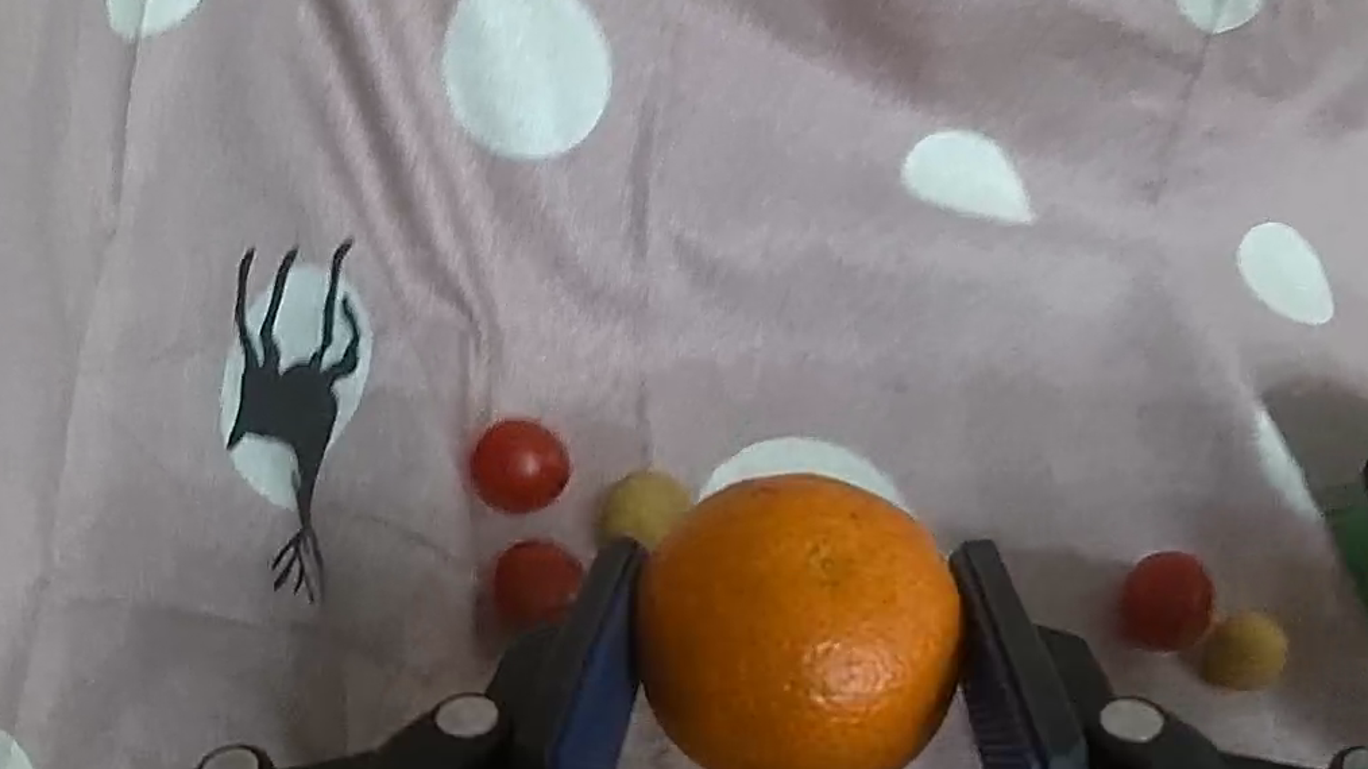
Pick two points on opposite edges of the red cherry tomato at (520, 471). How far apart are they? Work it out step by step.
Actual span ~ 2.8 cm
Edges: (520, 418), (520, 513)
Span in pixels = 513 - 418 = 95 px
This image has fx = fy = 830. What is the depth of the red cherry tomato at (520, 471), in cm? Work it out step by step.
Distance from the camera = focal length * actual span / span in pixels = 830 * 2.8 / 95 = 24.5 cm
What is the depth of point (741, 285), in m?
0.29
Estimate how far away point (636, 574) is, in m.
0.11
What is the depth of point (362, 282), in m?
0.21
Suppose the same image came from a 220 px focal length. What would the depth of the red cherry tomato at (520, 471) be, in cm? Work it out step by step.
Distance from the camera = focal length * actual span / span in pixels = 220 * 2.8 / 95 = 6.5 cm
